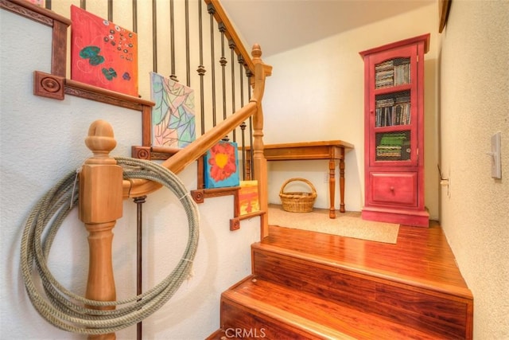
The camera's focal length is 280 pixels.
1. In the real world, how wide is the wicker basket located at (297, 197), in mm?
About 308 millimetres
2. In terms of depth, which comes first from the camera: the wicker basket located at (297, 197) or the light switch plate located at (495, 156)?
The light switch plate
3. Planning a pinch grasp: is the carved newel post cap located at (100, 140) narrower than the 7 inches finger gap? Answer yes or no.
Yes
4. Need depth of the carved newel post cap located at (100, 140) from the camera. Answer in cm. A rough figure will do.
About 70 centimetres
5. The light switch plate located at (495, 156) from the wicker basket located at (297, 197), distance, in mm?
About 1726 millimetres
